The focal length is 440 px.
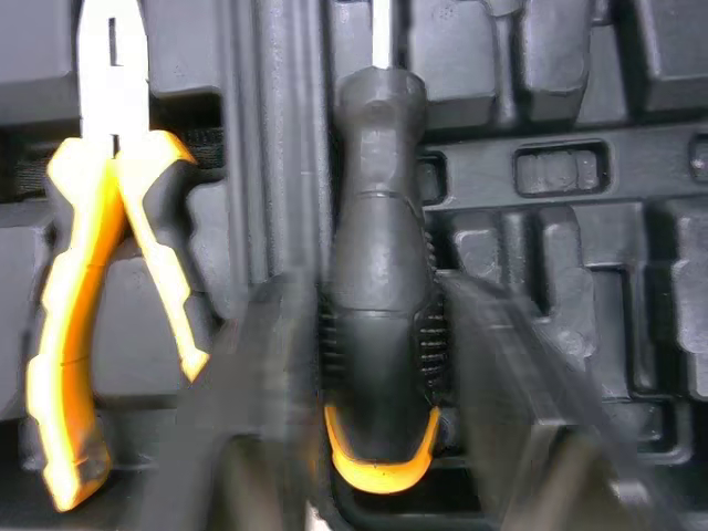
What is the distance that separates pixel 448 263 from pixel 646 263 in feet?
0.159

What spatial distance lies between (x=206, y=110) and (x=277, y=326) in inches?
3.04

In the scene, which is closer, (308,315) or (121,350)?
(308,315)

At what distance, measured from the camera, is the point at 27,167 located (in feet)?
0.439

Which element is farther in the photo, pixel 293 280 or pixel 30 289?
pixel 30 289

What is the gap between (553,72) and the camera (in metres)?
0.104

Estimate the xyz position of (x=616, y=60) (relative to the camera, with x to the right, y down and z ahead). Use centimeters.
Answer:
(6.5, -5.1, 10.7)

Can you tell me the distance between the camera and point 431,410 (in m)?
0.086

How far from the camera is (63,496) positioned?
0.112 metres

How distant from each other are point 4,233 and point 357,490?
0.118 metres

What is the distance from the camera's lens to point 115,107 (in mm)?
116

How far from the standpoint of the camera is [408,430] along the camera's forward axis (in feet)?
0.272

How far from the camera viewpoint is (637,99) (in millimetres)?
105

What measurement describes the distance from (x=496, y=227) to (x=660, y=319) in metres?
0.045

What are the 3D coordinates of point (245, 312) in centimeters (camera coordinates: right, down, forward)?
(-1.8, 0.8, 7.3)

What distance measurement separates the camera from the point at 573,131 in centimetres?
11.0

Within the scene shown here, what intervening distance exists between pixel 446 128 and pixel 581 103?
3.4cm

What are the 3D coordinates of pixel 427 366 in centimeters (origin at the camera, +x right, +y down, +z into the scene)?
(1.4, 1.9, 8.2)

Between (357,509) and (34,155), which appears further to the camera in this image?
(34,155)

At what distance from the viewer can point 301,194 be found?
0.330ft
